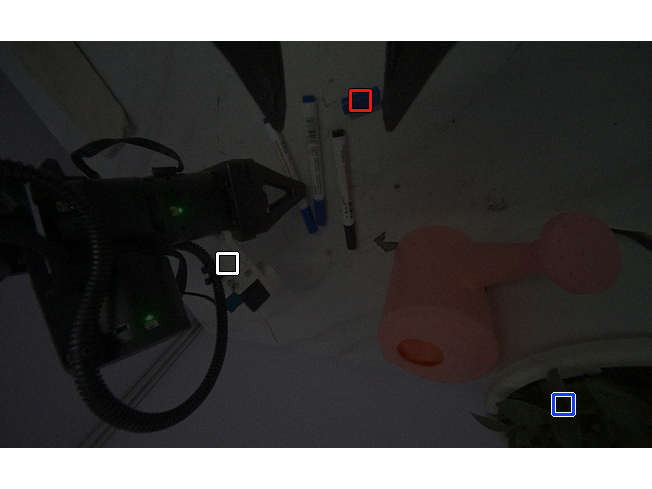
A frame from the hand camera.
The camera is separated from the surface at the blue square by 122 mm.
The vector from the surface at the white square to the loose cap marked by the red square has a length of 198 mm.
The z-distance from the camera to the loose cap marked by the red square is 211 mm.
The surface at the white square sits 239 mm from the camera.
